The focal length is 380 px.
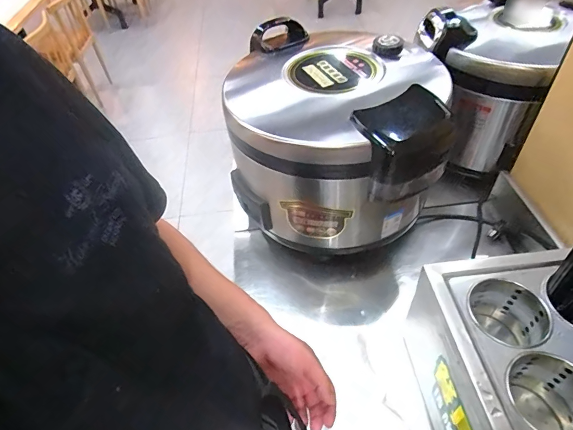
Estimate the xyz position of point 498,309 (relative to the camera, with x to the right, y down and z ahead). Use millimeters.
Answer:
(334, 149, 600)

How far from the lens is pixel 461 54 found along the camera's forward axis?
2.763ft

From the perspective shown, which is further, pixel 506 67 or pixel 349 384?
pixel 506 67

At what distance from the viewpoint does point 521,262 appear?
57.0 cm

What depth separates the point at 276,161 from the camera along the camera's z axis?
67.0 cm

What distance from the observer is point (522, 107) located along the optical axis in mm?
814

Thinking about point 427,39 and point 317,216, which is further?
point 427,39

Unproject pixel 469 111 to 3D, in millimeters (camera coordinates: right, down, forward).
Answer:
(422, -240, 878)

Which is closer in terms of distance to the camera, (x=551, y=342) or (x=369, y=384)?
(x=551, y=342)

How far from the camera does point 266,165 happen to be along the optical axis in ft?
2.289

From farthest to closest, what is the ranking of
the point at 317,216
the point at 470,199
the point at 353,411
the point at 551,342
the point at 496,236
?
the point at 470,199 → the point at 496,236 → the point at 317,216 → the point at 353,411 → the point at 551,342

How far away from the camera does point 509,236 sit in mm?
853

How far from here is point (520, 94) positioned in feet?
2.611

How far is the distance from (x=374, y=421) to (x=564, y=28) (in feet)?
3.089

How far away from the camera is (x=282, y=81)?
2.566 feet

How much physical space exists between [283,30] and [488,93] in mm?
496

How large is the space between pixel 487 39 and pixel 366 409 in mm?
883

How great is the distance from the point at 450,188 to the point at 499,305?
1.462 ft

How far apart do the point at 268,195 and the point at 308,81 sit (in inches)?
9.40

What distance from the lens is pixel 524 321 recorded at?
0.568m

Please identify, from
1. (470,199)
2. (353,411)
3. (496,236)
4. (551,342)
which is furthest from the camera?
(470,199)

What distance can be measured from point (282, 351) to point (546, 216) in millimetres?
696

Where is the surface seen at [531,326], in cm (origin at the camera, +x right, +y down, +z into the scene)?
(36.1, 16.4, 56.1)
